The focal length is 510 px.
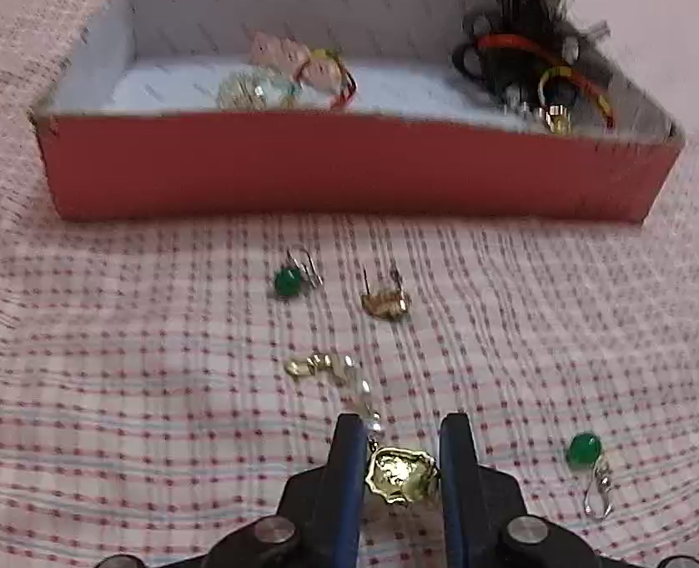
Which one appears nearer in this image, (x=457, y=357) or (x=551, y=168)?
(x=457, y=357)

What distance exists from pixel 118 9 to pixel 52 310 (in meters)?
0.167

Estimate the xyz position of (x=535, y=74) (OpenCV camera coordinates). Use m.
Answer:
(0.100, -0.117, 0.253)

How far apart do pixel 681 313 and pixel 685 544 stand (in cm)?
9.9

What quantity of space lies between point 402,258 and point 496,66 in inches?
5.93

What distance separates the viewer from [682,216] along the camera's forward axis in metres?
0.221

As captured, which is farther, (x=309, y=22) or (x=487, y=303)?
(x=309, y=22)

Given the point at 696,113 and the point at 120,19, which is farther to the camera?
the point at 696,113

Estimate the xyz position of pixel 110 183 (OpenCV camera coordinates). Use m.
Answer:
(-0.080, -0.034, 0.157)

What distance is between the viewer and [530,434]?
135 mm

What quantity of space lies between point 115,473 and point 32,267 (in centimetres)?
7.9

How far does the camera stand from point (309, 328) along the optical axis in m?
0.152

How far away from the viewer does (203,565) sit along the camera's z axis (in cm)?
6.5

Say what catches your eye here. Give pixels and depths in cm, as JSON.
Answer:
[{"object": "green-bead earring", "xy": [289, 280], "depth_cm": 15.8}, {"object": "gold earring", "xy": [385, 303], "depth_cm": 15.8}, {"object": "red box", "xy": [356, 176], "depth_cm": 17.2}]

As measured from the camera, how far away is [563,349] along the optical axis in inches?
6.18

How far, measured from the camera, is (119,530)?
0.101 m

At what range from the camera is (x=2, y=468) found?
4.24 inches

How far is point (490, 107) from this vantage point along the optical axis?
0.259m
